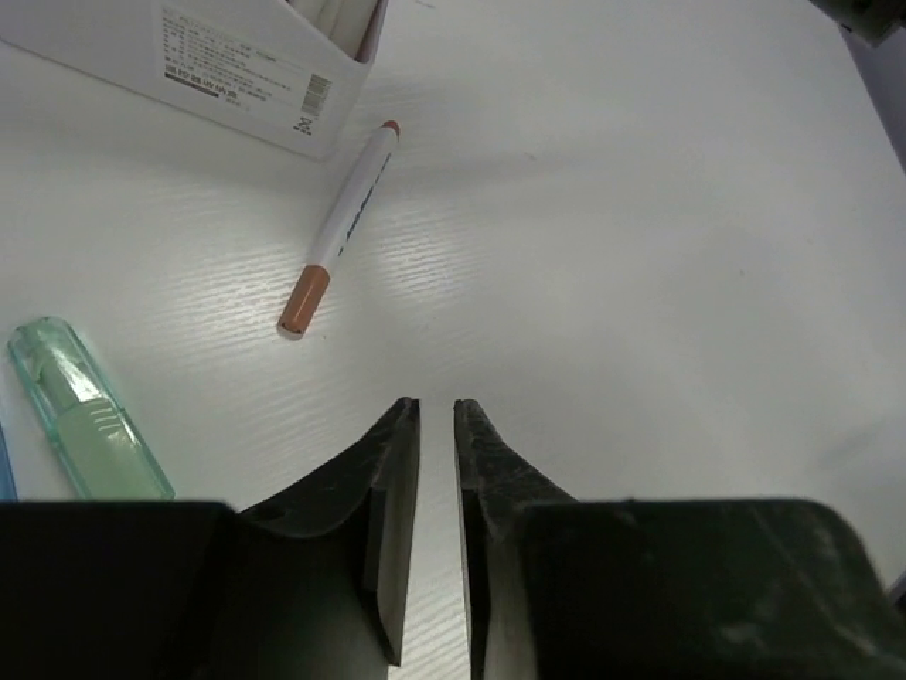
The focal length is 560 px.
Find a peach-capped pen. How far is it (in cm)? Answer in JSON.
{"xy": [360, 184], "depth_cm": 27.1}
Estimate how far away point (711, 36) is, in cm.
44.4
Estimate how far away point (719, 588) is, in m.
0.031
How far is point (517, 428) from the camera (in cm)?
28.3
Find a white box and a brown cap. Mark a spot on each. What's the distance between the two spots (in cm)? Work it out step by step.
White box: at (244, 64), depth ≈ 21.4 cm
Brown cap: at (297, 315), depth ≈ 24.0 cm
Gap across the image ≈ 9.7 cm
Depth gap = 24.0 - 21.4 = 2.6 cm
Distance = √(gap across the image² + depth gap²) = √(9.7² + 2.6²) = 10.0 cm
